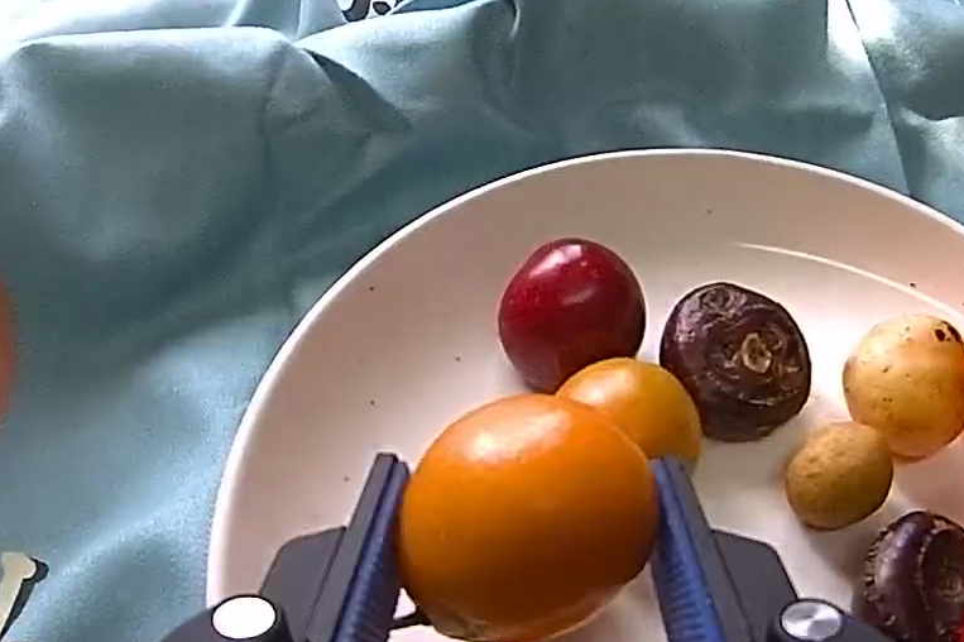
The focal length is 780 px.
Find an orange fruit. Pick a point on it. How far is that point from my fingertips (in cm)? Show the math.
Where the fingertips would meet: at (523, 477), depth ≈ 13.1 cm
Orange fruit: at (527, 513), depth ≈ 9.7 cm
Forward = object depth - fingertip depth = 9.7 - 13.1 = -3.4 cm
Right of the fingertips ≈ 0.1 cm
Down from the fingertips ≈ -0.4 cm
Distance = √(forward² + right² + down²) = √((-3.4)² + 0.1² + (-0.4)²) = 3.4 cm
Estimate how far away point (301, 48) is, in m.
0.245
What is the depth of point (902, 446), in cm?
18.8
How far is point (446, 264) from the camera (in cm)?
21.5
